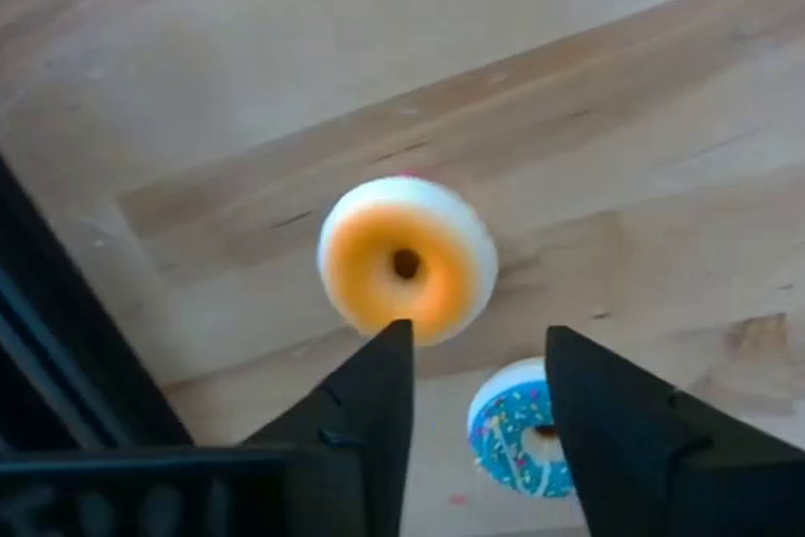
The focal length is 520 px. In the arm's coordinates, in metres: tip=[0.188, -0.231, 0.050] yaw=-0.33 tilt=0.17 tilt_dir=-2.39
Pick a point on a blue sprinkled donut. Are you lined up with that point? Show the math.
Blue sprinkled donut: pixel (518, 431)
Going straight down, the gripper lands at: (487, 262)
Offset right in the picture ≈ 0.011 m
Offset up in the picture ≈ -0.057 m
Picture right, in the arm's axes = (cos(yaw), sin(yaw)) = (cos(-0.33), sin(-0.33)) = (0.946, -0.324)
Picture up, in the arm's axes = (-sin(yaw), cos(yaw)) = (0.324, 0.946)
Move = offset right × picture right + offset up × picture up = 0.011 × (0.946, -0.324) + (-0.057) × (0.324, 0.946) = (-0.008, -0.057) m
New position = tip + move = (0.188, -0.231) + (-0.008, -0.057) = (0.180, -0.288) m
Length of the move = √((-0.008)² + (-0.057)²) = 0.058 m
Lined up (within 0.02 m)? 0.058 ≥ 0.02, so no
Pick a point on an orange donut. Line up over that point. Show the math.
Orange donut: pixel (408, 262)
Going straight down, the gripper lands at: (487, 262)
Offset right in the picture ≈ -0.022 m
Offset up in the picture ≈ -0.003 m
Picture right, in the arm's axes = (cos(yaw), sin(yaw)) = (cos(-0.33), sin(-0.33)) = (0.946, -0.324)
Picture up, in the arm's axes = (-sin(yaw), cos(yaw)) = (0.324, 0.946)
Move = offset right × picture right + offset up × picture up = -0.022 × (0.946, -0.324) + (-0.003) × (0.324, 0.946) = (-0.022, 0.004) m
New position = tip + move = (0.188, -0.231) + (-0.022, 0.004) = (0.166, -0.227) m
Length of the move = √((-0.022)² + 0.004²) = 0.022 m
Lined up to begin with (within 0.02 m)? 0.022 ≥ 0.02, so no
